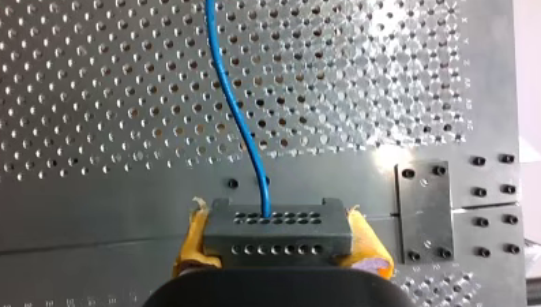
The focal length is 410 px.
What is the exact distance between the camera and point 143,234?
0.39 m

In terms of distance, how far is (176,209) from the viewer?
0.39 metres

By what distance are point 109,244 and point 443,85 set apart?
1.170 ft

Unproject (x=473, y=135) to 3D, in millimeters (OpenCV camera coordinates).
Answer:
(199, -17, 405)

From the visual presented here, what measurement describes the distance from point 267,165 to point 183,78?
0.379 ft

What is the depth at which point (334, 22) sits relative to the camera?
15.53 inches

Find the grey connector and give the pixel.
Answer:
(280, 240)

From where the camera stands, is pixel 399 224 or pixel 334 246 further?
pixel 399 224

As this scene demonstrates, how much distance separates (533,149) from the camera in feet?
1.39

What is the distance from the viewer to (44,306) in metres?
0.39

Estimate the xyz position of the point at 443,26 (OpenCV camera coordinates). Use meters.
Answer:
(0.166, -0.121, 0.399)

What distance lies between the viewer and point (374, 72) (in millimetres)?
398

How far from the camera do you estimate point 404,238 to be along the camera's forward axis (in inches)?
15.82

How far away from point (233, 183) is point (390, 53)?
0.640 feet

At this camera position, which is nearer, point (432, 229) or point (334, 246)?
point (334, 246)

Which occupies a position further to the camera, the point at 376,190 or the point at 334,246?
the point at 376,190

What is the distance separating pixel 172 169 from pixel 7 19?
201mm

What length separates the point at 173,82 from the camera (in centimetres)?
38.9
